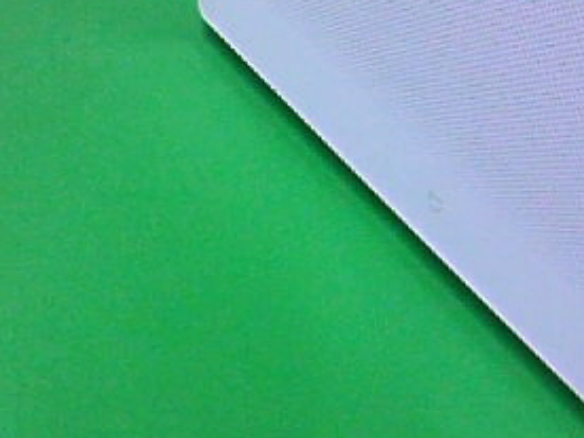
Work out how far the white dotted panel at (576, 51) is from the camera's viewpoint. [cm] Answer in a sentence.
The white dotted panel at (576, 51) has a depth from the camera of 34.3 cm.
